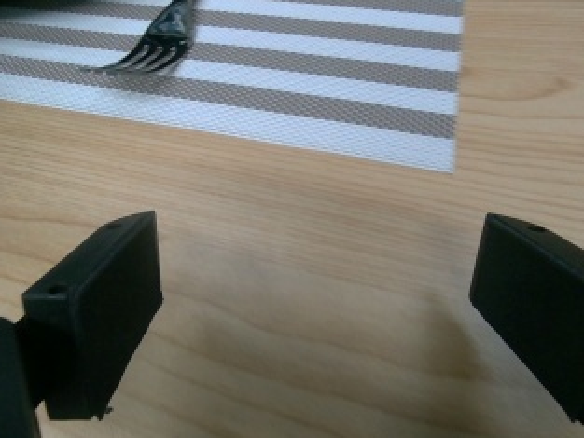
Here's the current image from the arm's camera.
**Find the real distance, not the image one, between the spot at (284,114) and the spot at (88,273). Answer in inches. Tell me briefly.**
The spot at (284,114) and the spot at (88,273) are 4.0 inches apart.

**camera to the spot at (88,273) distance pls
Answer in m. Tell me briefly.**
The z-distance from the camera to the spot at (88,273) is 0.066 metres.

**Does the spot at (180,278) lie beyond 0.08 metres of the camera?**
yes

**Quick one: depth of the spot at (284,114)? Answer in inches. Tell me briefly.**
The spot at (284,114) has a depth from the camera of 5.9 inches.

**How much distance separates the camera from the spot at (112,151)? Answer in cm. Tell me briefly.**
The camera sees the spot at (112,151) at a depth of 14.6 centimetres.

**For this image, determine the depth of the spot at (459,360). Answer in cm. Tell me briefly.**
From the viewpoint of this photo, the spot at (459,360) is 10.5 centimetres away.

